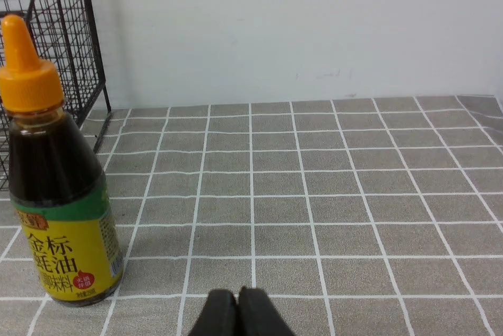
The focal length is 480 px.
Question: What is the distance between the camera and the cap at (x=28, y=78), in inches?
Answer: 9.9

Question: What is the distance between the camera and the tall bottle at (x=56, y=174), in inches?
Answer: 10.8

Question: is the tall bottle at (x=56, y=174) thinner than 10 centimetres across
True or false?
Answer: True.

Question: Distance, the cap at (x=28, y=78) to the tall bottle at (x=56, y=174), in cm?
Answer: 5.4

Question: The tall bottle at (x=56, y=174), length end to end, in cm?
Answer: 18.3

